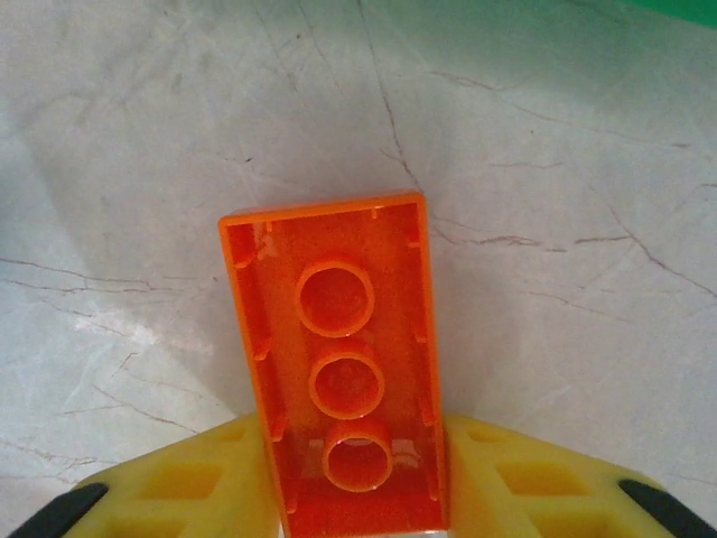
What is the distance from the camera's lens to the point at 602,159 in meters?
0.08

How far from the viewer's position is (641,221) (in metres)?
0.08

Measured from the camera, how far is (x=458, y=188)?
8.0cm

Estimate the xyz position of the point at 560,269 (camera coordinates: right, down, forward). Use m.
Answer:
(0.039, 0.000, 0.083)

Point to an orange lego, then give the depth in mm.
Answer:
[336, 302], 80 mm

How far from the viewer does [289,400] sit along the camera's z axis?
0.284 ft

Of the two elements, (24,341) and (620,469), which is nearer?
(620,469)

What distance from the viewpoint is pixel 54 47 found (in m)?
0.07

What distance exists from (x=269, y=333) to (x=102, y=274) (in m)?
0.04

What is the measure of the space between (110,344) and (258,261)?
38 millimetres

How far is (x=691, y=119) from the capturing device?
0.247 ft

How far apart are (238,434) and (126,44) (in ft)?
0.23

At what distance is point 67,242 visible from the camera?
0.08 metres

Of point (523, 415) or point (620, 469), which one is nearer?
point (620, 469)

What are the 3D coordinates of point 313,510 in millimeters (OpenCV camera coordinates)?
(-8, 48, 88)

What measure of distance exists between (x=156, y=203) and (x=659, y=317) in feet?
0.33

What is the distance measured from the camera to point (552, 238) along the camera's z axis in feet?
0.27
